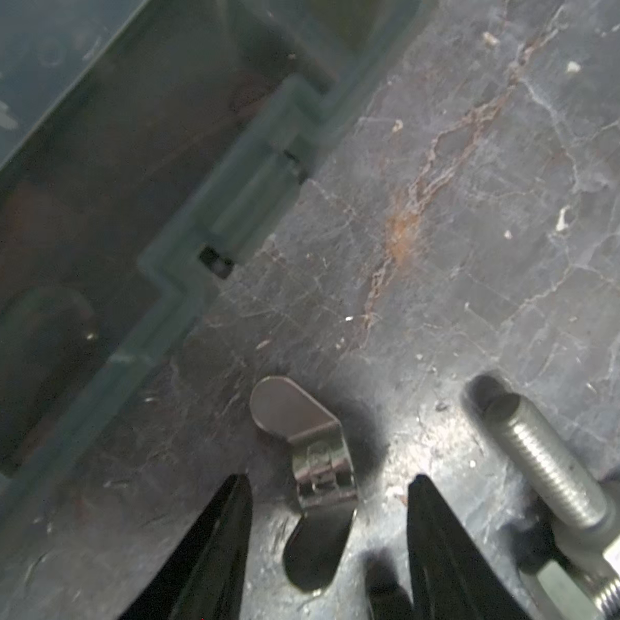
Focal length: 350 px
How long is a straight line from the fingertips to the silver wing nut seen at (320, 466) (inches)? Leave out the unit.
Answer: 0.4
